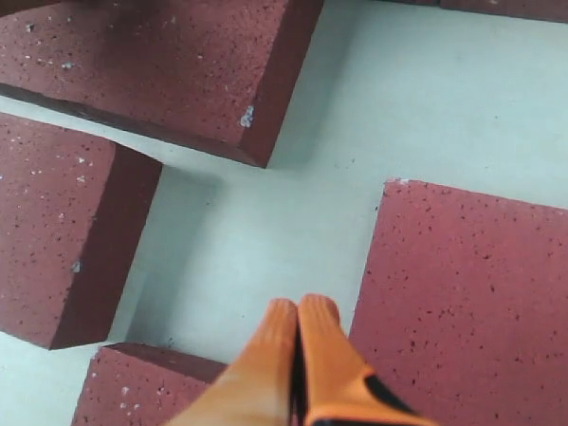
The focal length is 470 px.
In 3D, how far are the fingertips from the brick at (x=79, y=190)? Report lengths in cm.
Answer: 19.8
